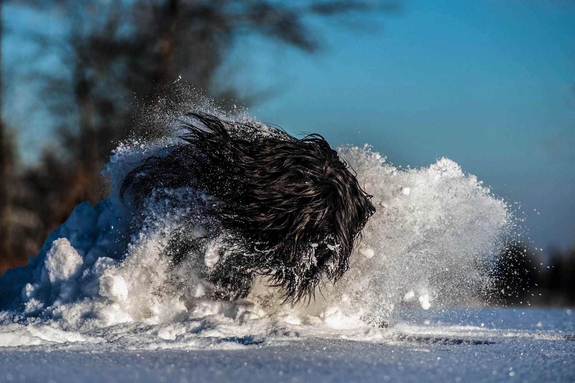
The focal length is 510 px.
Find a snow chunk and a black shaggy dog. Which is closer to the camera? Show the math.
Snow chunk: at (62, 261), depth ≈ 169.5 cm
Black shaggy dog: at (263, 203), depth ≈ 151.1 cm
Compare the depths: 151.1 < 169.5
Closer to the camera: black shaggy dog
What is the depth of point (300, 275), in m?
1.583
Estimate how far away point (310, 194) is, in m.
1.515
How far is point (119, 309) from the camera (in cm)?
154.4
